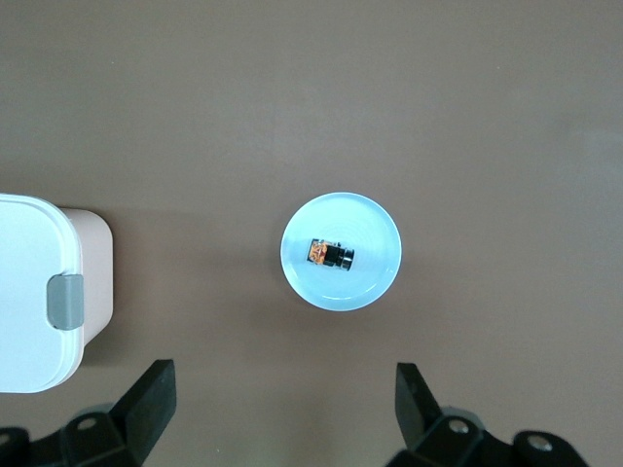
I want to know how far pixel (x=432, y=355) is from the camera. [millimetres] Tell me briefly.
It's roughly 615 mm from the lens.
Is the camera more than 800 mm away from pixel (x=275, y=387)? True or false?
False
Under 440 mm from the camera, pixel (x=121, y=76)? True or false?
False
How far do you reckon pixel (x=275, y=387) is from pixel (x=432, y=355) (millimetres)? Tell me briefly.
I get 262 mm.
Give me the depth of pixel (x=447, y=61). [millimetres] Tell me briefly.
555 mm.
